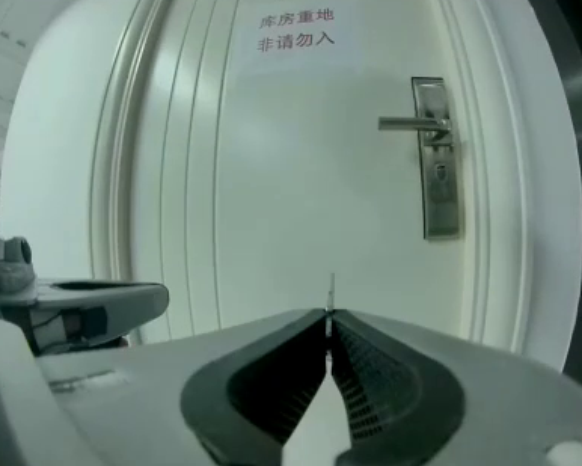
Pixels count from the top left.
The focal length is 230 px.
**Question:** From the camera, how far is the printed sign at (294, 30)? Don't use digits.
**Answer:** Forty centimetres

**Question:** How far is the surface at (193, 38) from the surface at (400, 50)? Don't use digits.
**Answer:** Fifty-four centimetres

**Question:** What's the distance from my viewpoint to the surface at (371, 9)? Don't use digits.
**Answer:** Thirty-five centimetres

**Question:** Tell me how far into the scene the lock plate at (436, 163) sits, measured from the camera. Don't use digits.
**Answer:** Thirty-five centimetres

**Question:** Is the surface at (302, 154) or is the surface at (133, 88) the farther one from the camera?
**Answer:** The surface at (133, 88)

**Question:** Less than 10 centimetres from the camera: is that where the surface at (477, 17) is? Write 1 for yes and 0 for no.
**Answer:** 0

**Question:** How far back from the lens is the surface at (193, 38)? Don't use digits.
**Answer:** Forty-seven centimetres

